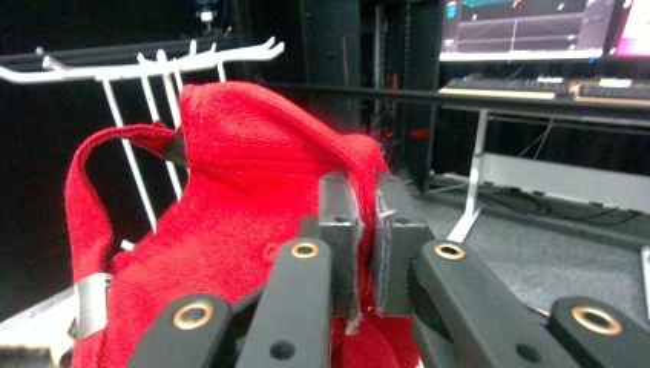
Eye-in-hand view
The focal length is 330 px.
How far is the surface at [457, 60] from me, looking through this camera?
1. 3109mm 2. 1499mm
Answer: 2
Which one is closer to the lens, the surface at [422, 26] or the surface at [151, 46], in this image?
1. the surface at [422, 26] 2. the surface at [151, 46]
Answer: 2
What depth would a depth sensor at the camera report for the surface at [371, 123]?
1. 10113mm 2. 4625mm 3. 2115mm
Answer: 3
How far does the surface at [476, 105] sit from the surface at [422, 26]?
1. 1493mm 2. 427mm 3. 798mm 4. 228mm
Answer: 3
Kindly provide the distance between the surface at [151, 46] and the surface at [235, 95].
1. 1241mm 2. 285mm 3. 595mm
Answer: 1
